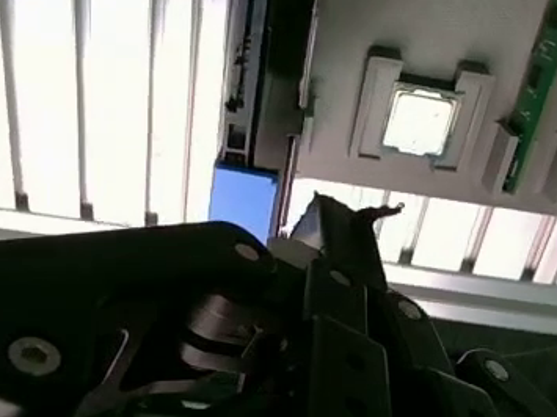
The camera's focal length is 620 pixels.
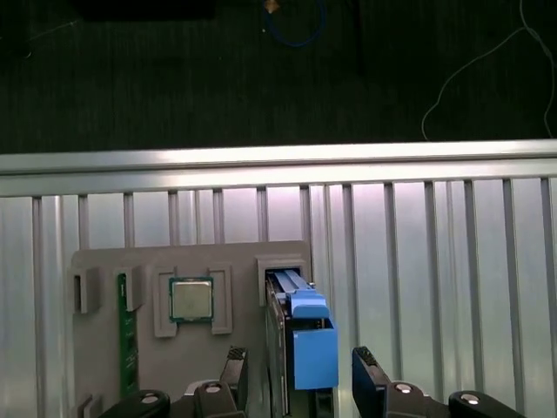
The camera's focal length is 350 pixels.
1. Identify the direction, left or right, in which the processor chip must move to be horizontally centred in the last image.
right
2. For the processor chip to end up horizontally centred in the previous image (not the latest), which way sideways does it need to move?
left
